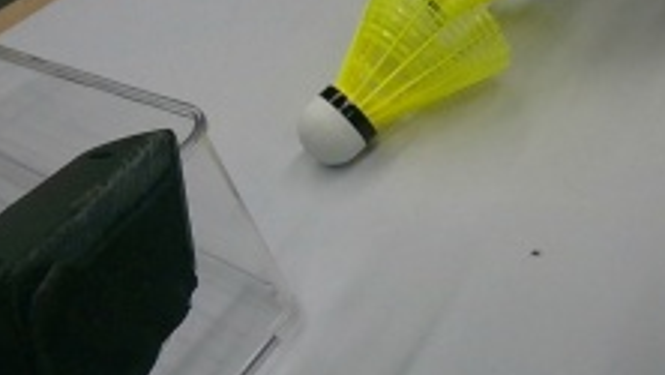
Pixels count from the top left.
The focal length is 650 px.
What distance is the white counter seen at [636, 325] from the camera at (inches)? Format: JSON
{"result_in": 7}

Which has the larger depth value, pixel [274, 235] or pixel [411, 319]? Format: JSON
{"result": "pixel [274, 235]"}

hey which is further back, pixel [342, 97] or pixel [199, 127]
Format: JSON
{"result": "pixel [342, 97]"}

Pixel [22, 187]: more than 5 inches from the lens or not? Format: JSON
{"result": true}

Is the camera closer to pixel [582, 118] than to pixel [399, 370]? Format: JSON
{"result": false}

